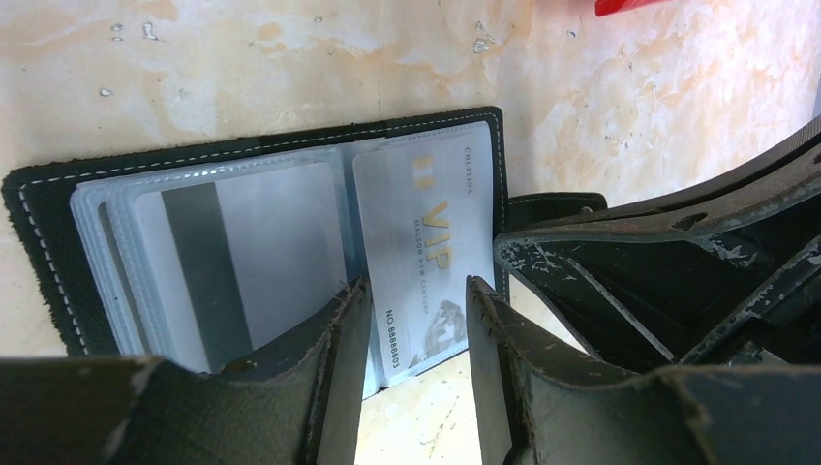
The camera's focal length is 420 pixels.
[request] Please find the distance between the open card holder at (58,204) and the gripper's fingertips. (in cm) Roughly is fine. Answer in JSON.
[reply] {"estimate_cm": 10}
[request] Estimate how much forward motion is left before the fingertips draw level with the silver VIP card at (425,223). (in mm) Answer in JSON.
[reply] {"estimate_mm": 25}
